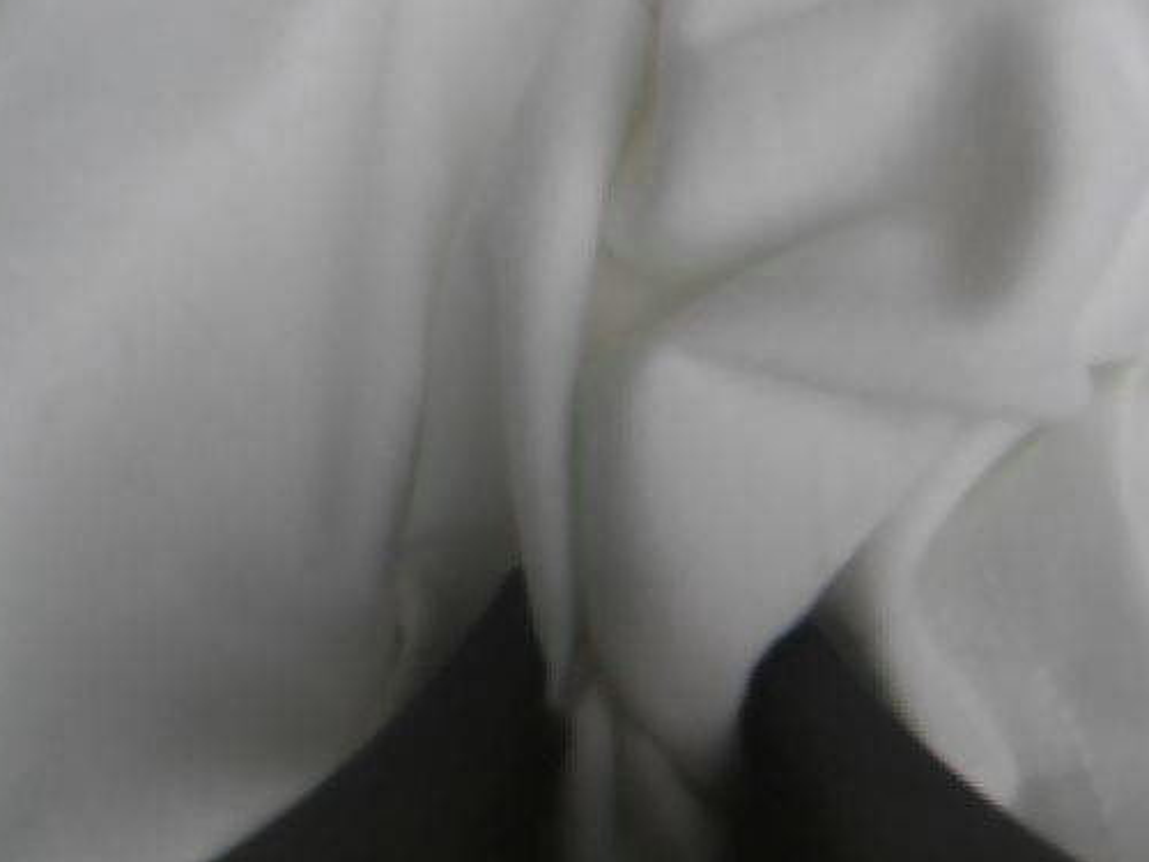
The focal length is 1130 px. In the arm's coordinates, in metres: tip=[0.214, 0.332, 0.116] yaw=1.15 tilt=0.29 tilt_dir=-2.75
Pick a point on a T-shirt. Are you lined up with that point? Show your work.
T-shirt: pixel (242, 313)
Going straight down, the gripper lands at: (643, 649)
Offset right in the picture ≈ -0.042 m
Offset up in the picture ≈ 0.035 m
Picture right, in the arm's axes = (cos(yaw), sin(yaw)) = (cos(1.15), sin(1.15)) = (0.408, 0.913)
Picture up, in the arm's axes = (-sin(yaw), cos(yaw)) = (-0.913, 0.408)
Move = offset right × picture right + offset up × picture up = -0.042 × (0.408, 0.913) + 0.035 × (-0.913, 0.408) = (-0.049, -0.024) m
New position = tip + move = (0.214, 0.332) + (-0.049, -0.024) = (0.165, 0.308) m
Length of the move = √((-0.049)² + (-0.024)²) = 0.055 m
Lined up (within 0.02 m)? 0.055 ≥ 0.02, so no
